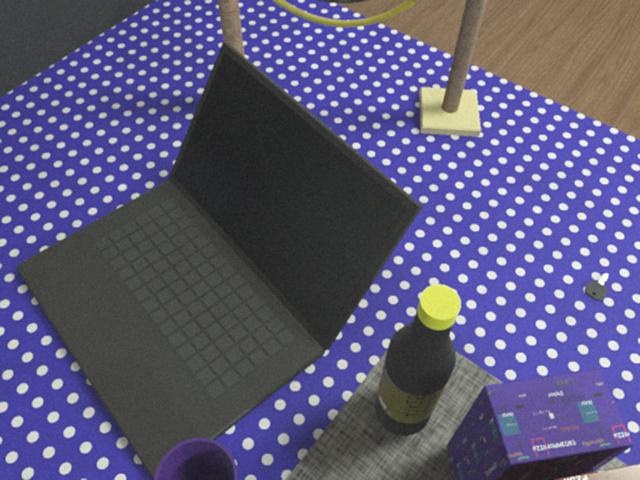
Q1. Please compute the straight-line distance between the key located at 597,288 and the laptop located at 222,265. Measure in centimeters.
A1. 45.7cm

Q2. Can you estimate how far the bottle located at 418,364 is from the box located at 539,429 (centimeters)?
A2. 10.3cm

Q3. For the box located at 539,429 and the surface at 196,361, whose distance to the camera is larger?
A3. the surface at 196,361

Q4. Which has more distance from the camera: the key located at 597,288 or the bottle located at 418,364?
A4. the key

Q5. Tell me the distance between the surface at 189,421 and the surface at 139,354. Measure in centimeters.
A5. 9.8cm

